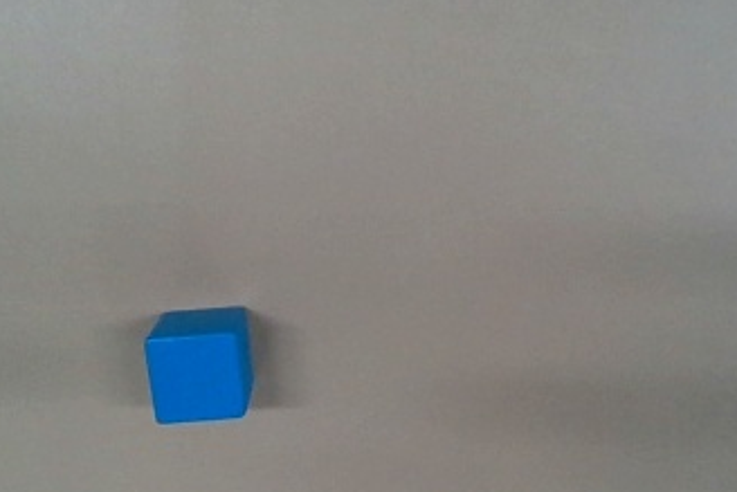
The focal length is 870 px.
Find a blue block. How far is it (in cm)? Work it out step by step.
Location: (198, 349)
Endpoints: (195, 311), (203, 419)
Apparent size = √((203 - 195)² + (419 - 311)²) = 108 px
True size ≈ 6.0 cm
Distance = focal length · true size / apparent size = 870 · 6.0 / 108 = 48.3 cm
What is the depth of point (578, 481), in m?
0.53
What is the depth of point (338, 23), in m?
0.45
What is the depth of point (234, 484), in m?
0.53
